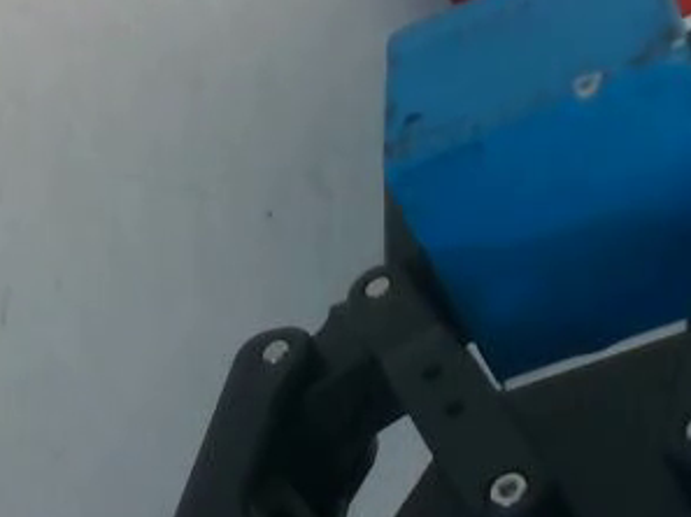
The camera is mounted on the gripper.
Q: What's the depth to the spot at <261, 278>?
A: 40.2cm.
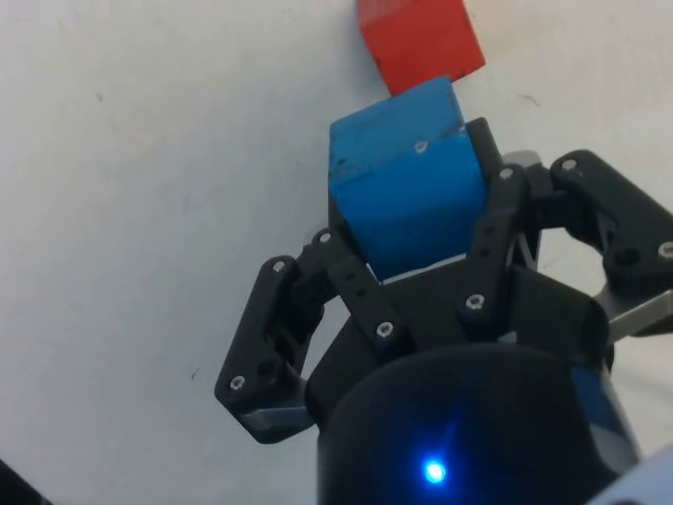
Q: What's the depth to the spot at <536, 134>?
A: 40.5cm.
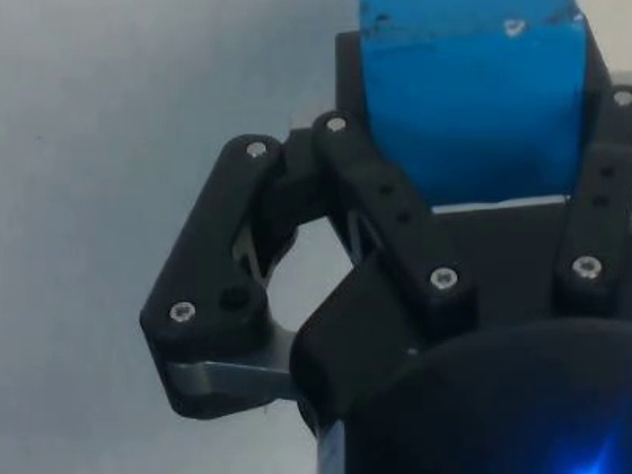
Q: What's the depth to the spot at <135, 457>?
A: 50.2cm.
